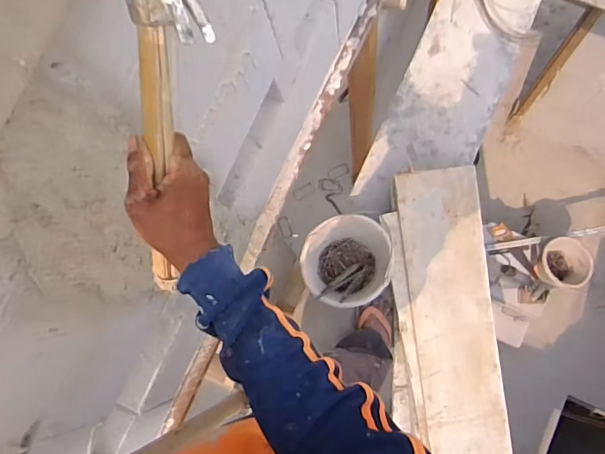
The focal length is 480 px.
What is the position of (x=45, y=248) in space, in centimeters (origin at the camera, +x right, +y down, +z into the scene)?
(-28.3, 2.7, 57.2)

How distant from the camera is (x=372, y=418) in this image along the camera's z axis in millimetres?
441

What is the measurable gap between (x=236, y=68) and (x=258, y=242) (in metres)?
0.550

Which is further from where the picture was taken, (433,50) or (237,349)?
(433,50)

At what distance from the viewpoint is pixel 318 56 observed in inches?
49.82

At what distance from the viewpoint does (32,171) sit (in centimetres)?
51.4

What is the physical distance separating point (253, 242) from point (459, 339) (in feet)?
2.114

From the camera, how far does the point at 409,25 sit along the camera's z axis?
8.554 feet

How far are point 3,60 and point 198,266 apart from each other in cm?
22.2

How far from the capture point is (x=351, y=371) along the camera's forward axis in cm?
91.2

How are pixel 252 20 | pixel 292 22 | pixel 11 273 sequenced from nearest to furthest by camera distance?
pixel 11 273 → pixel 252 20 → pixel 292 22

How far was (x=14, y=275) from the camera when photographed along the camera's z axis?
1.800 feet

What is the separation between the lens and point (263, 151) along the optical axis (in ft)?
3.840

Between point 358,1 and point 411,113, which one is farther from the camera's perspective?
point 411,113

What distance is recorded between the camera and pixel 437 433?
50.63 inches

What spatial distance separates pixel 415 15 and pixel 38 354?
2.513 m

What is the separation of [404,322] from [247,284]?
959 mm

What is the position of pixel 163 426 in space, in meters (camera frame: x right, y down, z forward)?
(-0.345, 0.508, 1.228)

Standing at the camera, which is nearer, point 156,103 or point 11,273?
point 156,103

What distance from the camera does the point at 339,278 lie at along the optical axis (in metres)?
1.366

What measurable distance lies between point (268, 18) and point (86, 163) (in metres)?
0.477

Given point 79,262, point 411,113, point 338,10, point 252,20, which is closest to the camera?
point 79,262

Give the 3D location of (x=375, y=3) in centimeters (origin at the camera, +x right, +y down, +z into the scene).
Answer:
(22.2, -64.6, 144.5)
